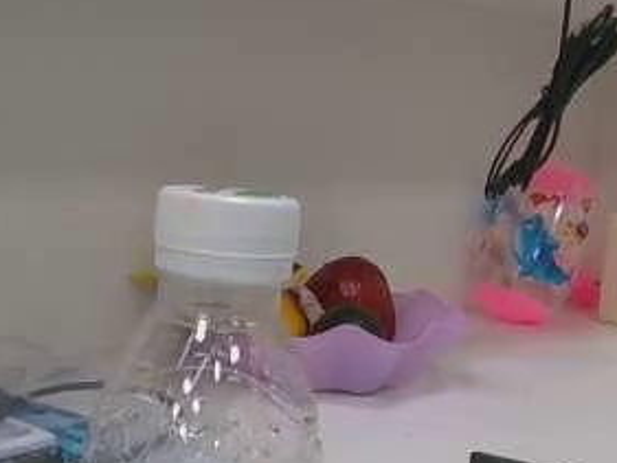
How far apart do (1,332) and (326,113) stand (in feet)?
1.173

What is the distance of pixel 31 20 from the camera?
60.9 centimetres

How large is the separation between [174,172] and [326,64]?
0.187 m

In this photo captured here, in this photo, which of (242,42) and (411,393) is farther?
(242,42)

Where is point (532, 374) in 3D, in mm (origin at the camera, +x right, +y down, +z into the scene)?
(188, 122, 743)

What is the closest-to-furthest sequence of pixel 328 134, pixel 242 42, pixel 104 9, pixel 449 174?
pixel 104 9, pixel 242 42, pixel 328 134, pixel 449 174

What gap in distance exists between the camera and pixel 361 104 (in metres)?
0.837

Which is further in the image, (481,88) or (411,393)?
(481,88)

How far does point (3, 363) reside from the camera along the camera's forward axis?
0.531 m

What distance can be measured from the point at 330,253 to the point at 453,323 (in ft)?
0.639

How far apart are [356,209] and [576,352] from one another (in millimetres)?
248

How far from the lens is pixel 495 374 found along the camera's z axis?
28.74 inches

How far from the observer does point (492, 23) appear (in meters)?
0.944

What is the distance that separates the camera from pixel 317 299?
702 millimetres

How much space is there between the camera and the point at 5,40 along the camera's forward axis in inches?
23.55

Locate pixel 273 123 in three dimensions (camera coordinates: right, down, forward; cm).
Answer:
(-3.3, -9.5, 77.0)

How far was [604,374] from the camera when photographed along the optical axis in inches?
30.23

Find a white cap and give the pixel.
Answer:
(229,224)
